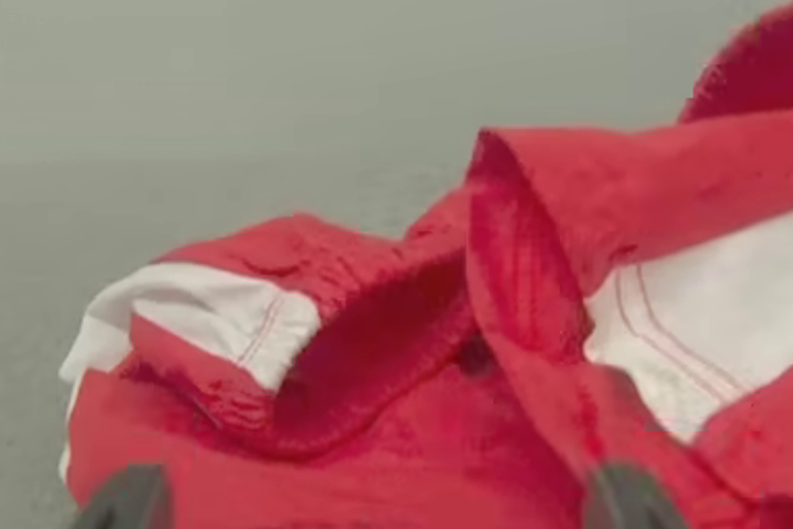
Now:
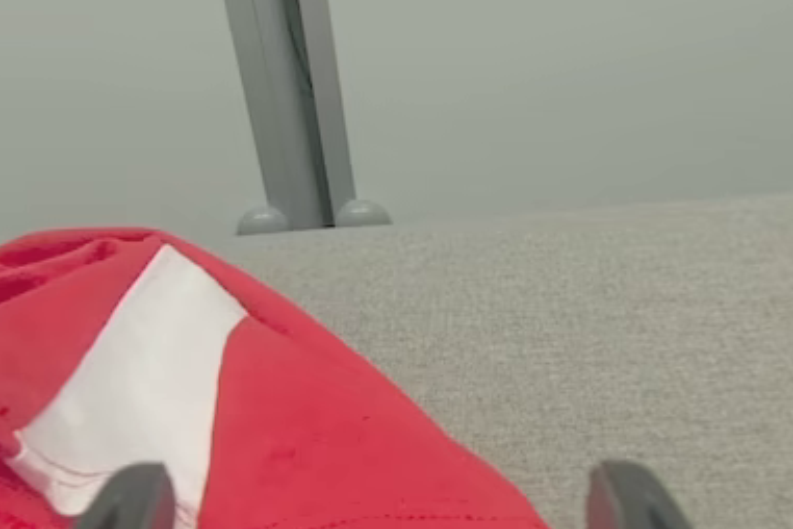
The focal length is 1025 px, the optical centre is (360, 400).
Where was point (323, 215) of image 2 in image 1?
out of view
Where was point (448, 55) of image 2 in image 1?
out of view
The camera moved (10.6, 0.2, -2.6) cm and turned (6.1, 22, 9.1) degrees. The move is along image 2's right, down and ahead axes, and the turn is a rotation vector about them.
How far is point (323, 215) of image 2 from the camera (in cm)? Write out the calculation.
In image 1: out of view, so can't triangulate
Estimated depth ≈ 73.1 cm
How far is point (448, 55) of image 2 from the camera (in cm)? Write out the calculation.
In image 1: out of view, so can't triangulate
Estimated depth ≈ 64.8 cm
